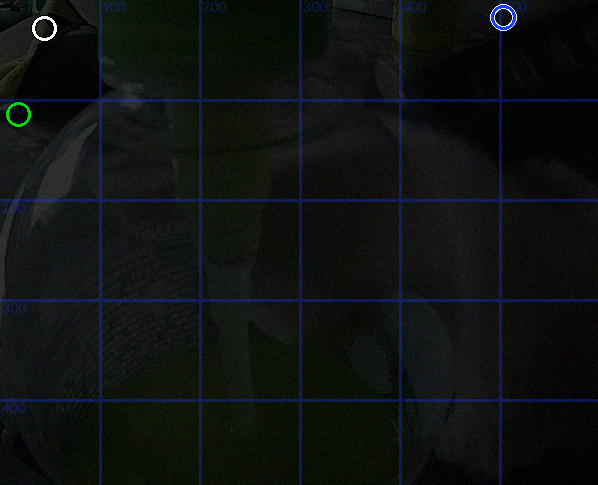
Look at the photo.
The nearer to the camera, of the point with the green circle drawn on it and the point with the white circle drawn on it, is the point with the green circle drawn on it.
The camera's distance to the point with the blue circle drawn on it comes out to 237 cm.
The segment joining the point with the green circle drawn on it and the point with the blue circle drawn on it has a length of 258 cm.
